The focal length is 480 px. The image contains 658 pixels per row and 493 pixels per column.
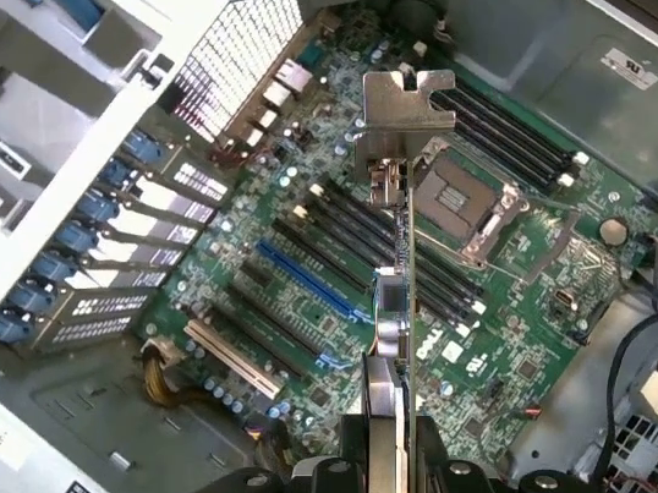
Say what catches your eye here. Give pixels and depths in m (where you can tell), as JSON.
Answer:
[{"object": "gpu", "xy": [409, 111]}, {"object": "motherboard", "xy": [547, 351], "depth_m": 0.348}]

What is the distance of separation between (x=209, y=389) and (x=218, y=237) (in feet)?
0.387

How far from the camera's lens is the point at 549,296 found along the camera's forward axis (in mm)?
351

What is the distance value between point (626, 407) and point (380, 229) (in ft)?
0.736

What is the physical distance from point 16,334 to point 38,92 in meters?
0.254

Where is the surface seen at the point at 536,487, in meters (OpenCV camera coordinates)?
(0.040, 0.046, 0.089)

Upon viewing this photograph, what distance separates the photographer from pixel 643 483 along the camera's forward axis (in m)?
0.285

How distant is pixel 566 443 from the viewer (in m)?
0.352

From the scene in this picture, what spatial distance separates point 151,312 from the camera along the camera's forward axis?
0.386 meters

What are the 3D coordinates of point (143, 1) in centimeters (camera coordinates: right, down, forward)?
(-16.5, -21.9, 43.3)

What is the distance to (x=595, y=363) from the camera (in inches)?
13.95

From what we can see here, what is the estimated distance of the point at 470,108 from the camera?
36.7 centimetres

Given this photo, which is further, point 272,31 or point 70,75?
point 70,75

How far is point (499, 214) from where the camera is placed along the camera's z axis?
35.8 cm

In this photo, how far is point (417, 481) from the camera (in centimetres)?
10.9

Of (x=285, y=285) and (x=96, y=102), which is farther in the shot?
(x=96, y=102)

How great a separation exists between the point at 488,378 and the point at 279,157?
230 millimetres

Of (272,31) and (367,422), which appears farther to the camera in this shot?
(272,31)
